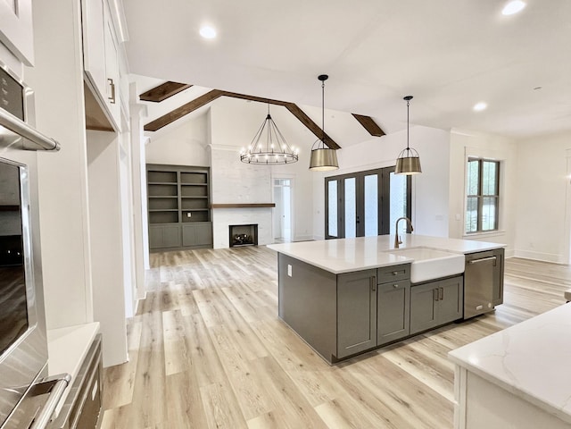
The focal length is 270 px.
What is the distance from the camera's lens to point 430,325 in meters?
2.73

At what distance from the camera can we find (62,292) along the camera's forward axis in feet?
4.42

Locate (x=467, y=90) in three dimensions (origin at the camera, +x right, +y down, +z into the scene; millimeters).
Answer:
(2445, -1656, 3574)

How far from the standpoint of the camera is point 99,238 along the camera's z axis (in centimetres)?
223

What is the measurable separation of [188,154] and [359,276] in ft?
24.3

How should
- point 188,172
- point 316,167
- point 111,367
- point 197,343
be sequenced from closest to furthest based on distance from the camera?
point 111,367 → point 197,343 → point 316,167 → point 188,172

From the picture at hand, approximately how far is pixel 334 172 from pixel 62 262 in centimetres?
813

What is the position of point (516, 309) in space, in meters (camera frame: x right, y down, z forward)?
(2.92, 1.20, 3.38)

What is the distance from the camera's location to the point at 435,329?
2.87 meters

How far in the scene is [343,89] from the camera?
3549 mm

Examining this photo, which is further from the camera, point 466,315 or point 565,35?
point 466,315

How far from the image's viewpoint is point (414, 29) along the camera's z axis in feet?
7.41

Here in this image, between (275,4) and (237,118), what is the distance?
6.70 m

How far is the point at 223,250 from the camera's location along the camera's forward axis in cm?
785

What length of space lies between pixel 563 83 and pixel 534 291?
2.88 metres

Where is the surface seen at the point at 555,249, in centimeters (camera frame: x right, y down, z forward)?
(584, 76, 577)

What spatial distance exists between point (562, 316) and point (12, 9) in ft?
7.06

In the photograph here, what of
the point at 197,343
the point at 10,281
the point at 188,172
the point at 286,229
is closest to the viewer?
the point at 10,281

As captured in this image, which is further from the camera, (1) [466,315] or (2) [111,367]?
(1) [466,315]

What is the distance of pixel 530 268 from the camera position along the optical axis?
5363 millimetres

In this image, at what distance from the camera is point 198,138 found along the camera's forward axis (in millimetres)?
8359

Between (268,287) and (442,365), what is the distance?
266cm

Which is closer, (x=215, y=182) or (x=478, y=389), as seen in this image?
(x=478, y=389)
